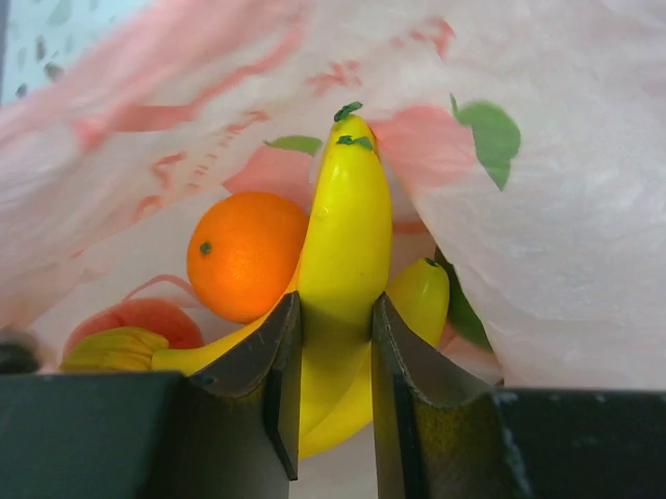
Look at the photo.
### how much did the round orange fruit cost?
can't tell from a photo

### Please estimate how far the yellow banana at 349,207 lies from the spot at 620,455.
10.1 cm.

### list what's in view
bananas, an orange, a reddish round fruit, something dark green, a printed bag, dark gripper fingers

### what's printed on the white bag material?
red and green markings

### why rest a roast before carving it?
so it keeps more of its juices

